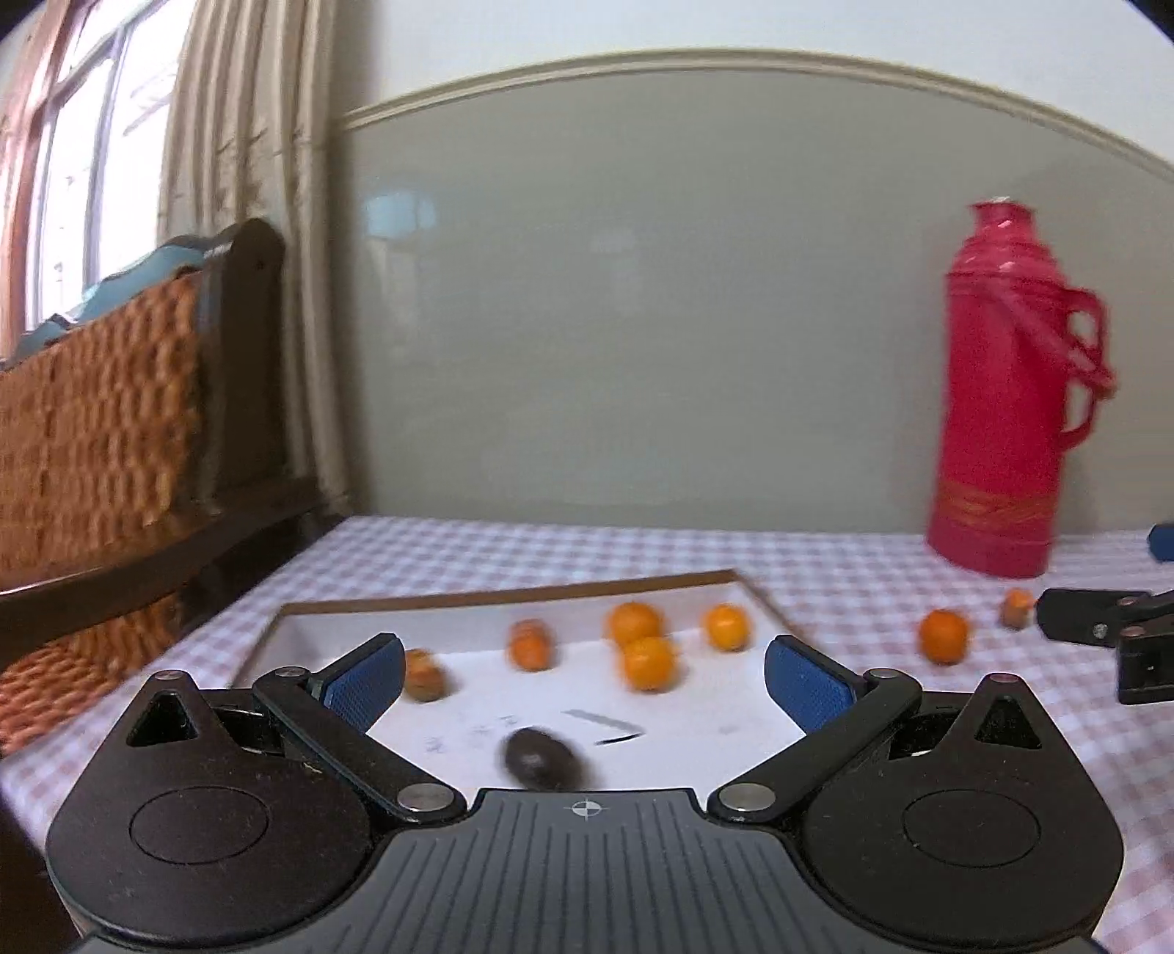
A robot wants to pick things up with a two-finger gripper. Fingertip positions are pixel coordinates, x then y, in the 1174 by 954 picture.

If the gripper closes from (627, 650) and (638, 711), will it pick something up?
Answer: No

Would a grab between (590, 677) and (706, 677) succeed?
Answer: Yes

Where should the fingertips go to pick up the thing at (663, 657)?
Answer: [[589, 671], [707, 681]]

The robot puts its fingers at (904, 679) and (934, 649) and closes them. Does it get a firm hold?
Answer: No

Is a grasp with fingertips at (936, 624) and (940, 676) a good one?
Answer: Yes

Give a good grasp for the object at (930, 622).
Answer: [[901, 636], [977, 646]]

